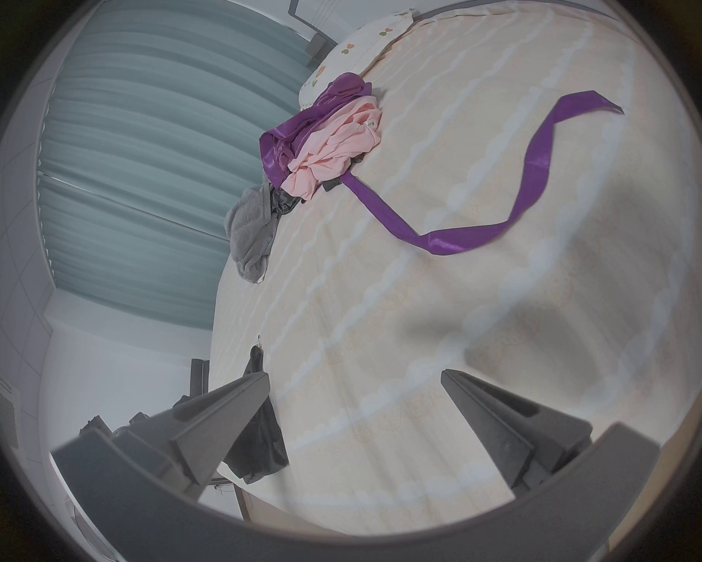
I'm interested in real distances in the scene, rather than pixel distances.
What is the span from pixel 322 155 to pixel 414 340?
27.9 centimetres

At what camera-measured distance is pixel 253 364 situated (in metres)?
0.323

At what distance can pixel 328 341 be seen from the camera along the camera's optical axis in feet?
0.654

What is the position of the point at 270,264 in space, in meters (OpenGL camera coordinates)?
(-0.185, 0.039, -0.418)

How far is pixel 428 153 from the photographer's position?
0.515ft

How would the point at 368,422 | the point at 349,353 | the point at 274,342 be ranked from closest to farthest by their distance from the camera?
the point at 368,422, the point at 349,353, the point at 274,342

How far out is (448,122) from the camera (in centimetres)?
14.4

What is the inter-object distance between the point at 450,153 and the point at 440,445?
227 millimetres

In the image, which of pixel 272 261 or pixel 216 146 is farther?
pixel 216 146

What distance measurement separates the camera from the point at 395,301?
0.150 m

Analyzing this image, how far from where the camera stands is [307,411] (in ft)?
0.644

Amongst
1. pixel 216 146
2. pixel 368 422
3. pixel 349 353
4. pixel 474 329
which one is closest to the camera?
pixel 474 329

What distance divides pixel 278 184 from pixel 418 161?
1.006ft

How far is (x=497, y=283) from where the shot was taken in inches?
3.83

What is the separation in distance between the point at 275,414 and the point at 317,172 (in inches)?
15.69

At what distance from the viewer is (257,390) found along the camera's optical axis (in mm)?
76

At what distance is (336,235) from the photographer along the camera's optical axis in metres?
0.239

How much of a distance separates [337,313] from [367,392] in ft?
0.279

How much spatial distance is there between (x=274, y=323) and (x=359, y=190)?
0.257 meters

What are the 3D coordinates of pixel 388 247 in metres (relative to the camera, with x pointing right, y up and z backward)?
(0.035, 0.030, -0.169)

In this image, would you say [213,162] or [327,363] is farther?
[213,162]

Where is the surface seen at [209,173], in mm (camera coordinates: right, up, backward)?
(-1077, 821, -1109)

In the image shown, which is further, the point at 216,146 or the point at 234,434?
the point at 216,146
